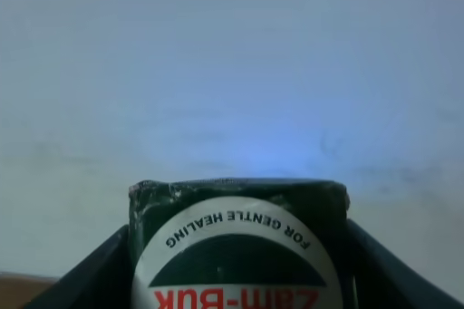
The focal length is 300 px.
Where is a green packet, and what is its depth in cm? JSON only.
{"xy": [238, 244], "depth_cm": 6.7}
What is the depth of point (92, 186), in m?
0.197
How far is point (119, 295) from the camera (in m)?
0.060
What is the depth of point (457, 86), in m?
0.139
